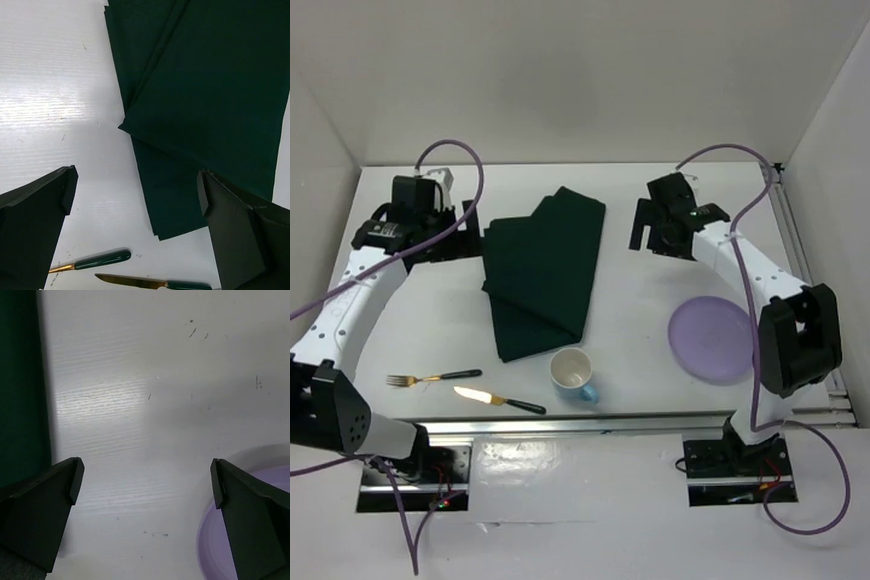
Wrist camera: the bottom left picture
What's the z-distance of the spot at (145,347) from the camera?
The spot at (145,347) sits about 252 mm away.
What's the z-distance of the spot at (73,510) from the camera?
The spot at (73,510) sits about 309 mm away.
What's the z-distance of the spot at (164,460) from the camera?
The spot at (164,460) sits about 277 mm away.
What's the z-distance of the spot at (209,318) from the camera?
The spot at (209,318) sits about 237 mm away.
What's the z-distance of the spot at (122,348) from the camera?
The spot at (122,348) sits about 255 mm away.
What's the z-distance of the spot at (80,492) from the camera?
The spot at (80,492) sits about 301 mm away.
